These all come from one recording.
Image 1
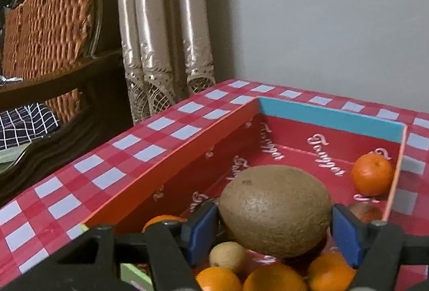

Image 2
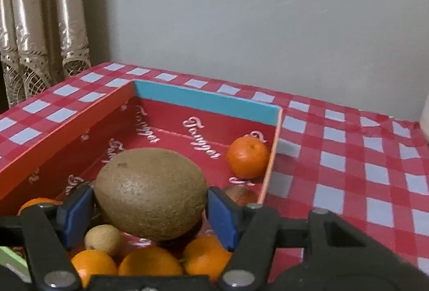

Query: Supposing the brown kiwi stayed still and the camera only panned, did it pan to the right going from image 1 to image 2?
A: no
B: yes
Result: B: yes
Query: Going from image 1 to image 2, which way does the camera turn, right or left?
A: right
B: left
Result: A: right
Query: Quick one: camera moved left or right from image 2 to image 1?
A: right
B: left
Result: B: left
